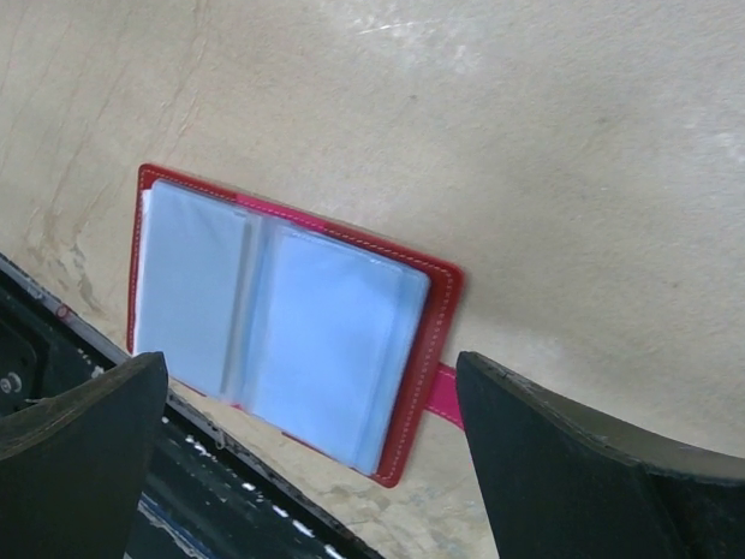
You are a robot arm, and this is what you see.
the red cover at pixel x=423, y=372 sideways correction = 4.4 centimeters to the right
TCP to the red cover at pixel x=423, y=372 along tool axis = 3.0 centimeters
